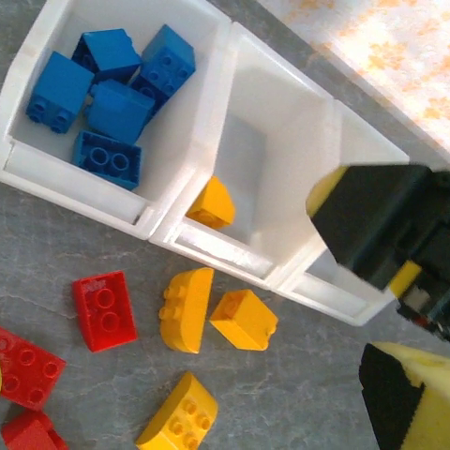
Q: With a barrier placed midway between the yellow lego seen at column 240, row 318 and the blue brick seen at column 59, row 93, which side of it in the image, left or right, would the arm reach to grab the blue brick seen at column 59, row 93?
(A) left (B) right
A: A
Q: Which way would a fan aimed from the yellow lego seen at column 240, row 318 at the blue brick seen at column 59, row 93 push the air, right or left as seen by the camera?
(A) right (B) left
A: B
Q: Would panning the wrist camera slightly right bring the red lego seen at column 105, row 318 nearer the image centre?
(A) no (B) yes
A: A
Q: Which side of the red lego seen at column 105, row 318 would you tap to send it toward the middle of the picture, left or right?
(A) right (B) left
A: B
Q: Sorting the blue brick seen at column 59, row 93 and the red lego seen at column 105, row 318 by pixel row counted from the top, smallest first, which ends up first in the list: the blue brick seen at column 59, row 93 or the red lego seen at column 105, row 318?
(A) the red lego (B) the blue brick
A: B
